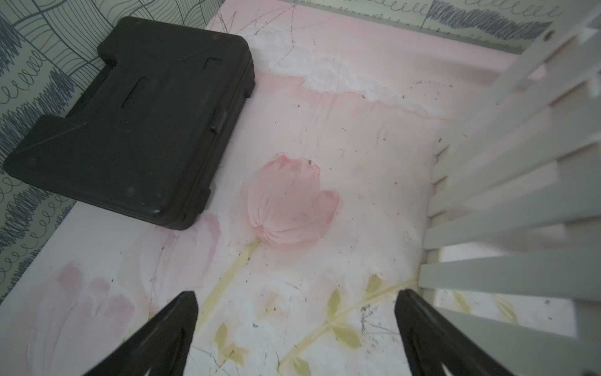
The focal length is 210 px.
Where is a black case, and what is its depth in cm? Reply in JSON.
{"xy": [130, 155], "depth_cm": 20.6}
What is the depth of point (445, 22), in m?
0.361
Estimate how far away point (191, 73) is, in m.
0.244
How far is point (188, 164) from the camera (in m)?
0.208
